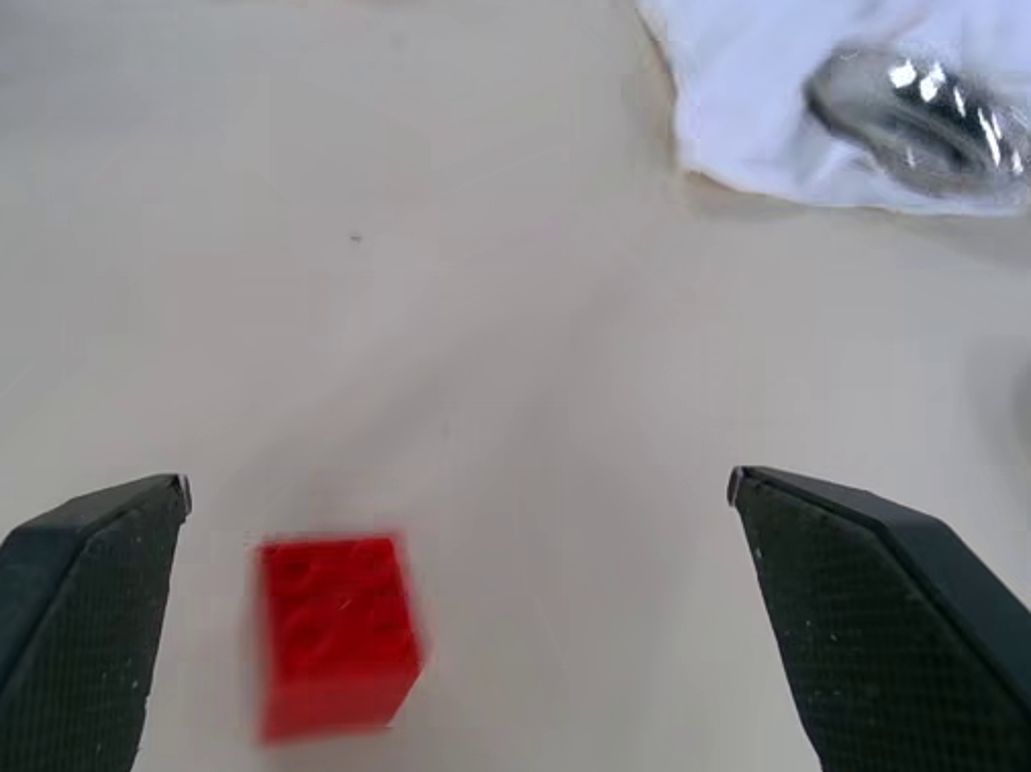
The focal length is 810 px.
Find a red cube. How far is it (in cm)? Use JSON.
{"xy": [333, 632], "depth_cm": 16.4}
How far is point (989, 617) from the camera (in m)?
0.06
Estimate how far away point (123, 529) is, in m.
0.08
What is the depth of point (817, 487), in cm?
8.9
